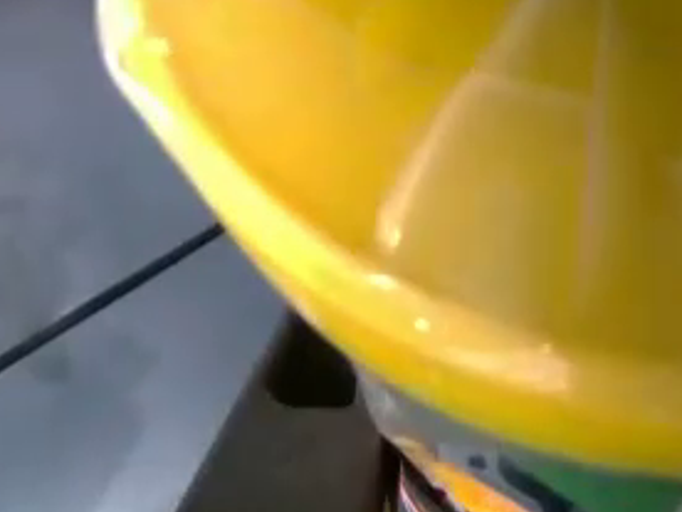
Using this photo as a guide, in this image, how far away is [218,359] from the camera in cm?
27.7

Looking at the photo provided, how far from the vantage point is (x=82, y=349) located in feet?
0.94

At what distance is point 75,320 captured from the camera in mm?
297

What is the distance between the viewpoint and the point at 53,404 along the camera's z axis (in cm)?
28.0

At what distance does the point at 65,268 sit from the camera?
304 millimetres

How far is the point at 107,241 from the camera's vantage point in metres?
0.31

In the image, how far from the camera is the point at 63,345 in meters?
0.29

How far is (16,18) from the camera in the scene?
36.8 cm

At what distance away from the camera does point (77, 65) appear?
349 mm
